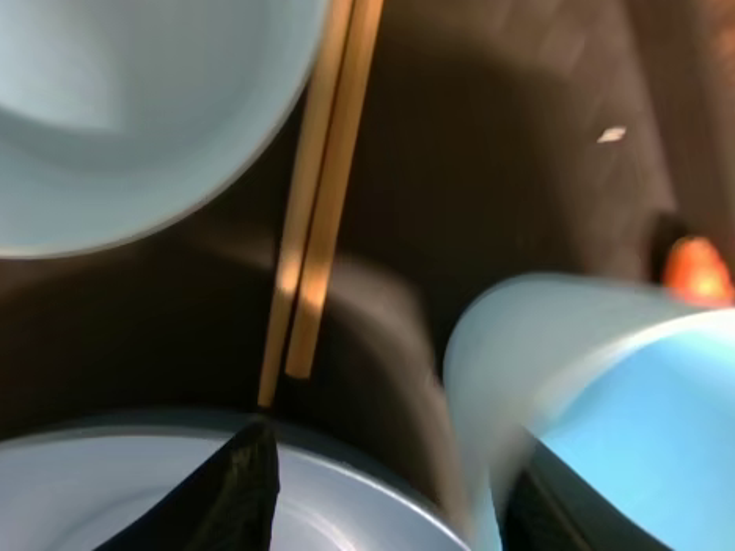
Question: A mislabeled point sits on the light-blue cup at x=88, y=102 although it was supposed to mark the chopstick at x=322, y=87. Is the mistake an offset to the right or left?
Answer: left

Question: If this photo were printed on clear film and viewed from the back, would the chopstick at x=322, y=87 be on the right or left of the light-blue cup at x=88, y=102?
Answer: left

